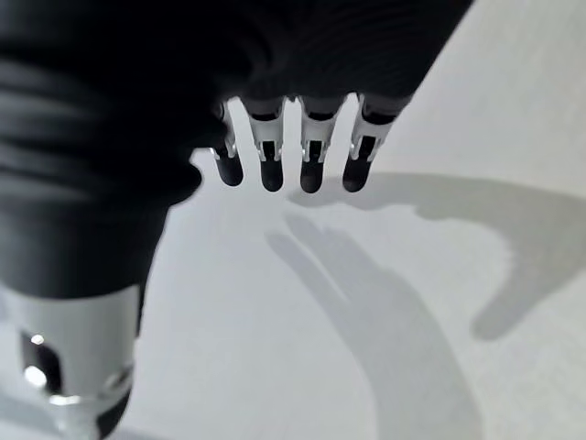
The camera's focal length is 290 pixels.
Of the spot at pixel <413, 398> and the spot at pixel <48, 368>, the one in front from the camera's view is the spot at pixel <48, 368>.
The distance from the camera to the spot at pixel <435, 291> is 11 inches.
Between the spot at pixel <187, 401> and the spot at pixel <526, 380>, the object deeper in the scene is the spot at pixel <187, 401>.
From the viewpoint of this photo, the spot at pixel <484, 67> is 11 inches away.
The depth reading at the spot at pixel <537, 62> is 11 inches.
